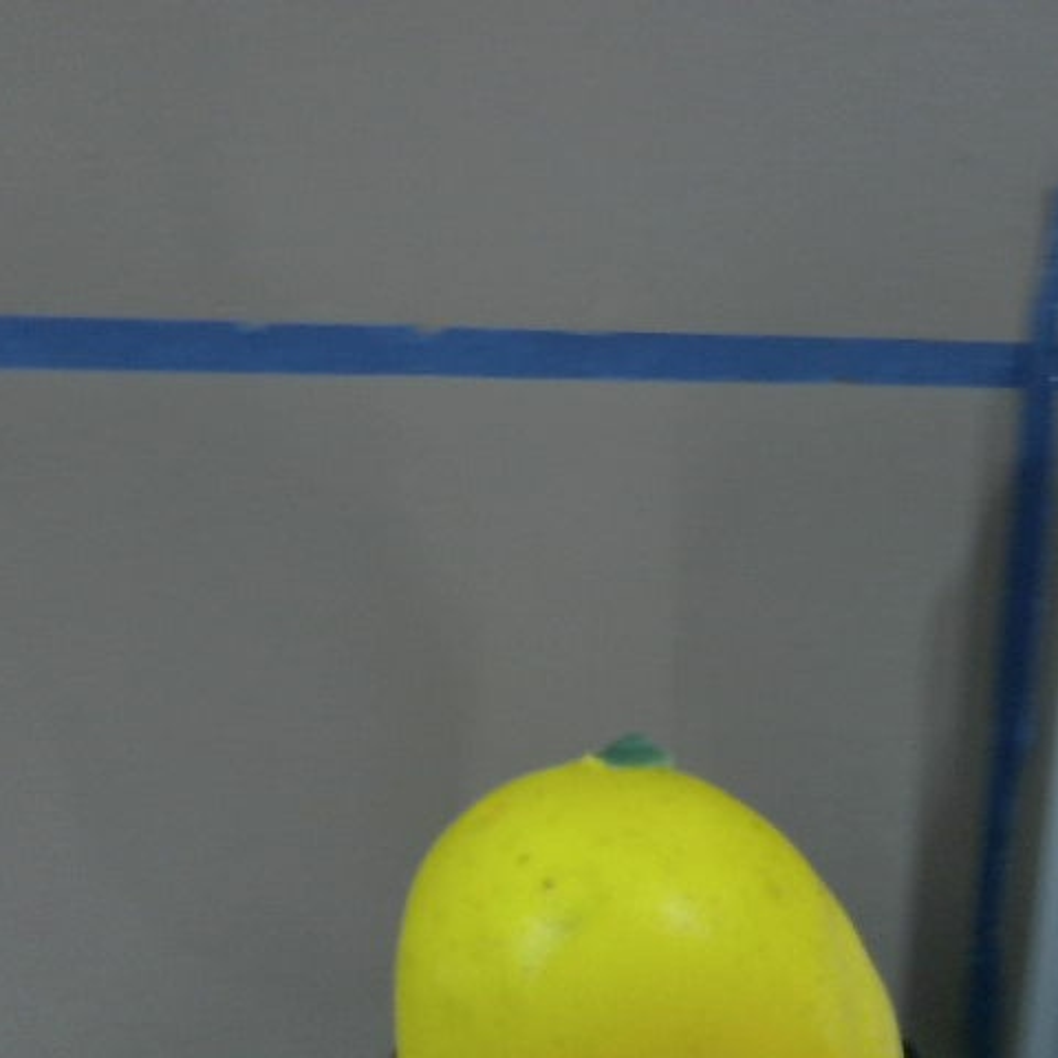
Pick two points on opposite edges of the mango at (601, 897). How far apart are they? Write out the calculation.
True span: about 5.6 cm
Endpoints: (408, 897), (834, 897)
Span in pixels = 834 - 408 = 426 px
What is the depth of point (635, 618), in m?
0.234
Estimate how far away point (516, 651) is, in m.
0.232
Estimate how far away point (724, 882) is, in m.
0.122
